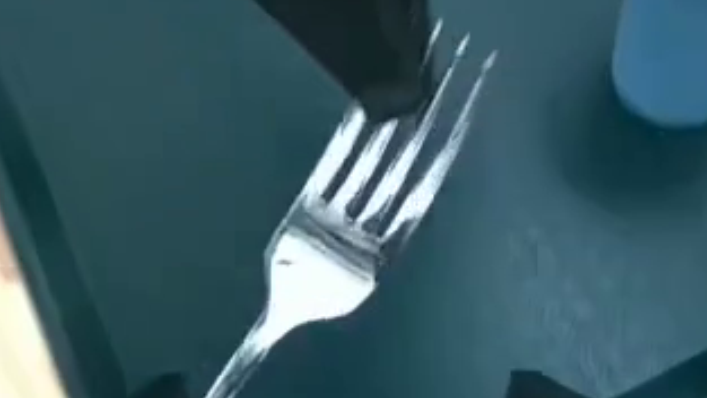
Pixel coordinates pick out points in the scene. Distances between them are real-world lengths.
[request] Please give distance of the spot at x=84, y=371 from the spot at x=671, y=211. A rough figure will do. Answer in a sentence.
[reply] The estimated distance from the spot at x=671, y=211 to the spot at x=84, y=371 is 10 in.
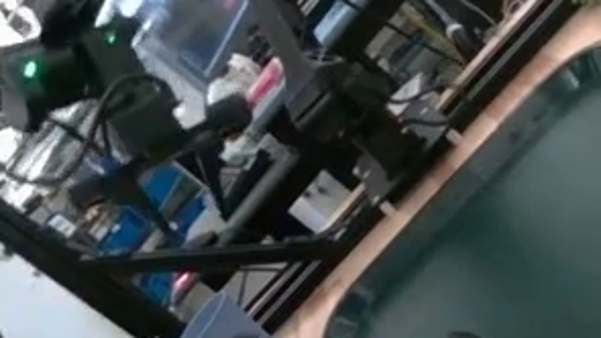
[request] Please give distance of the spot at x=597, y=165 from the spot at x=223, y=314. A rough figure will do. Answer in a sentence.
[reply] The estimated distance from the spot at x=223, y=314 to the spot at x=597, y=165 is 16 in.
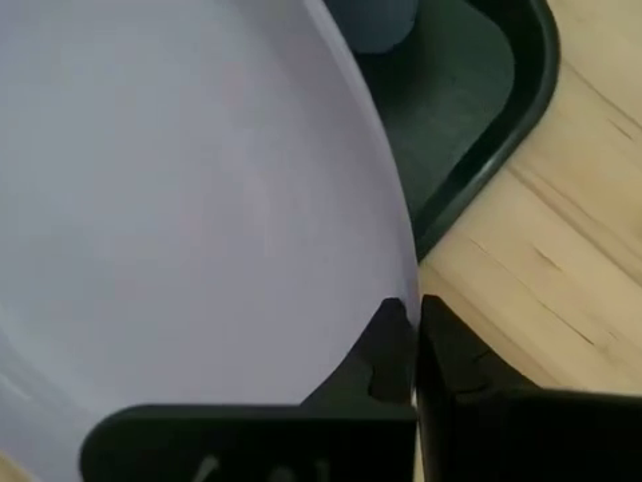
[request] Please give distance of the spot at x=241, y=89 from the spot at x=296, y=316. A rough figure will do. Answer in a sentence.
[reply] The estimated distance from the spot at x=296, y=316 to the spot at x=241, y=89 is 3 in.
